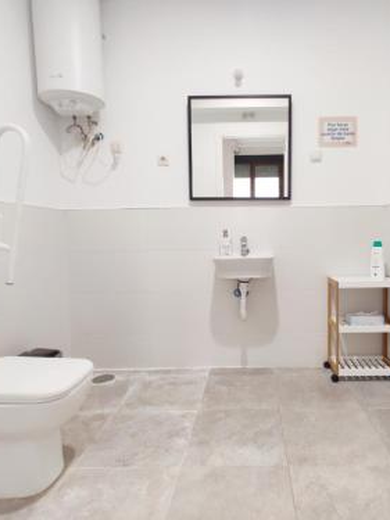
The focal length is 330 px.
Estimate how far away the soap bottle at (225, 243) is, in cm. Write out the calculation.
Endpoints: (225, 227), (225, 256)
Physical span ≈ 19.0 cm
Span in pixels = 256 - 227 = 29 px
Depth = focal length * physical span / span in pixels = 330 * 19.0 / 29 = 216.2 cm
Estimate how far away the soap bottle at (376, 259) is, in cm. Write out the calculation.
Endpoints: (376, 239), (378, 279)
Physical span ≈ 25.3 cm
Span in pixels = sqrt((378 - 376)^2 + (279 - 239)^2) = 40 px
Depth = focal length * physical span / span in pixels = 330 * 25.3 / 40 = 208.7 cm
